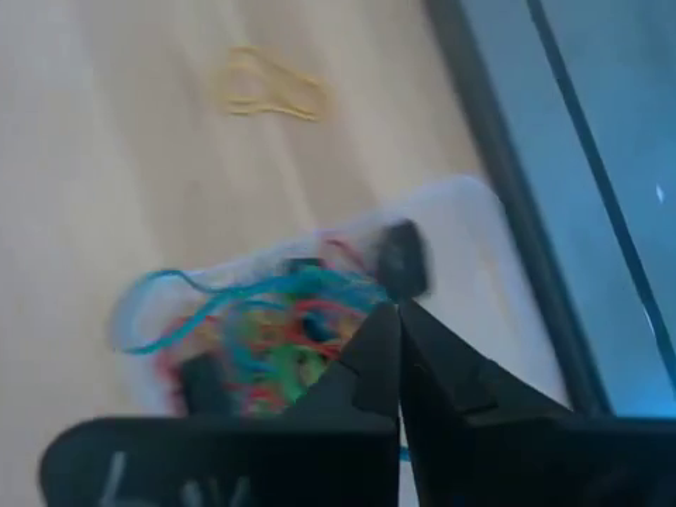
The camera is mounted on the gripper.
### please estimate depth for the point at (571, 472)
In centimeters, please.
About 3.7 centimeters

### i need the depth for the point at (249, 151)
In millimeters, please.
About 285 millimeters

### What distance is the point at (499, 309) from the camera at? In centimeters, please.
About 34.3 centimeters

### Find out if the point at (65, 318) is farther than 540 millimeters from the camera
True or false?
False

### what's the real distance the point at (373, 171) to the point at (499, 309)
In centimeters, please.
About 14.0 centimeters

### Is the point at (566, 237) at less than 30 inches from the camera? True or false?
True

